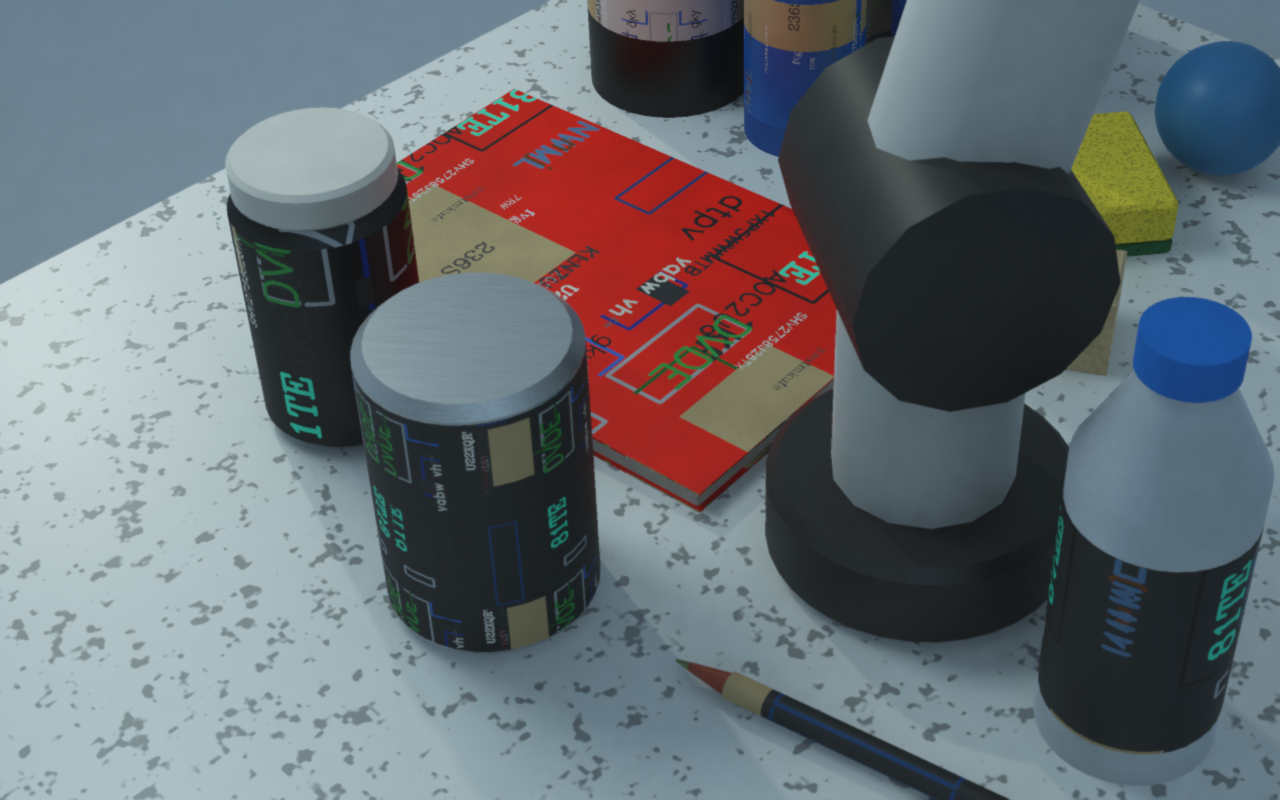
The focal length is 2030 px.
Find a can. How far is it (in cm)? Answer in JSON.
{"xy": [480, 459], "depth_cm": 62.1}
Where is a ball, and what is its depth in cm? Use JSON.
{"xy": [1220, 108], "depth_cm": 84.3}
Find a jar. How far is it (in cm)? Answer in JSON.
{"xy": [316, 257], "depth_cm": 70.0}
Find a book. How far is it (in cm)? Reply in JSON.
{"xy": [642, 281], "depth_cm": 82.1}
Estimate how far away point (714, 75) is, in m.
0.922
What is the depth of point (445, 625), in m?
0.672
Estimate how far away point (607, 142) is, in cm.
90.0
